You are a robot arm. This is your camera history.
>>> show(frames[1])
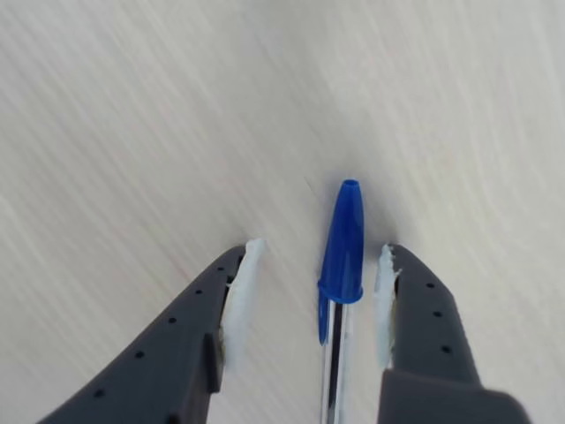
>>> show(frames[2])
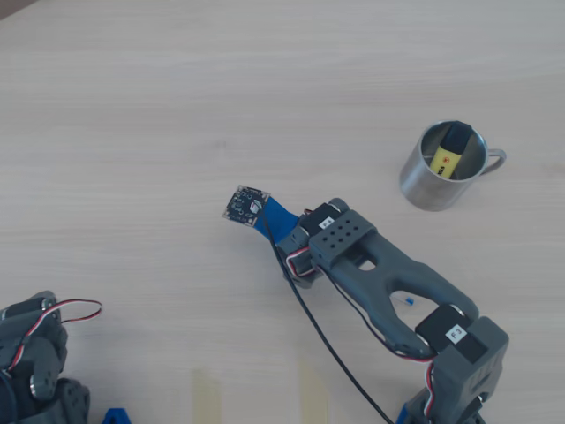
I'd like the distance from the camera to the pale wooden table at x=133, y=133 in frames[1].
The camera is 11.9 cm from the pale wooden table at x=133, y=133 in frames[1].

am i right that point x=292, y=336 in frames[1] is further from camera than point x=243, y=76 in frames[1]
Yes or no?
yes

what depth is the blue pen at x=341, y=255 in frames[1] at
About 11.0 cm from the camera.

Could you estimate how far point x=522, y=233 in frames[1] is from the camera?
Roughly 10.7 cm from the viewpoint.

